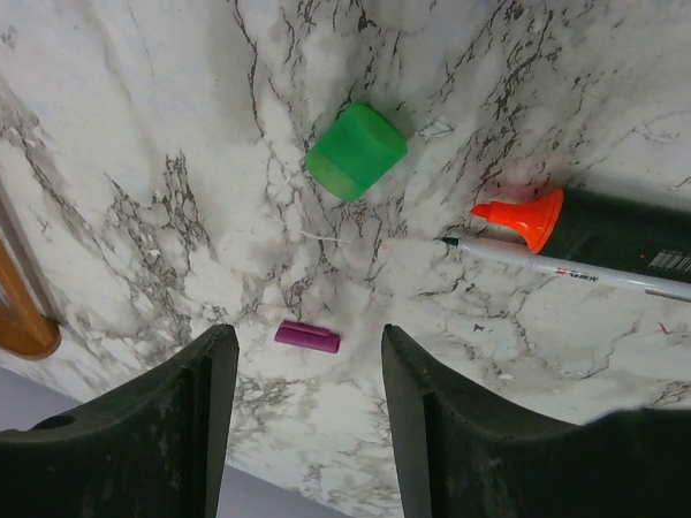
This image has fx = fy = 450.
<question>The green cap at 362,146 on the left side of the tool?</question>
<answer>No.</answer>
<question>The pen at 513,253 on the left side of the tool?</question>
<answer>No.</answer>
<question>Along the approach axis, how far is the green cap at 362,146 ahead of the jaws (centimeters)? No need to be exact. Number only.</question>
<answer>6</answer>
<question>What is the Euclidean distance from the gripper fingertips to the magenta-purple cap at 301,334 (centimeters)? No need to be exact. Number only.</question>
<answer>14</answer>
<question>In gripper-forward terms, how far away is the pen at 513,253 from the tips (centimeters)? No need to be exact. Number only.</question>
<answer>4</answer>
